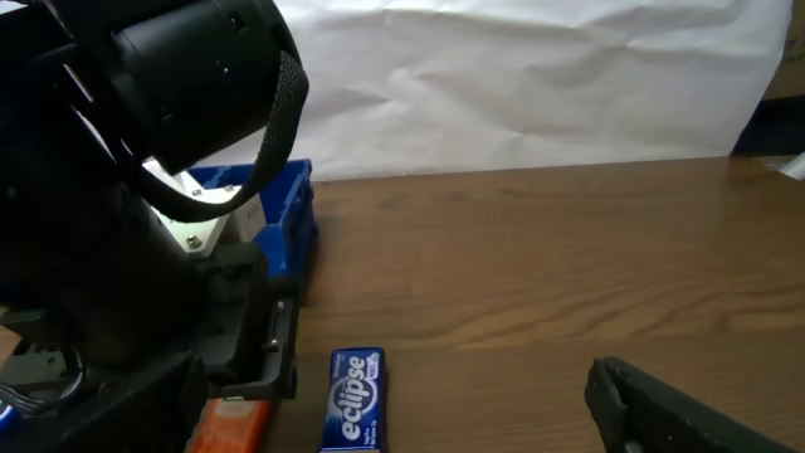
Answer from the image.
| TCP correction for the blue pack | Left by 3 cm, down by 14 cm |
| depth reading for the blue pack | 26 cm |
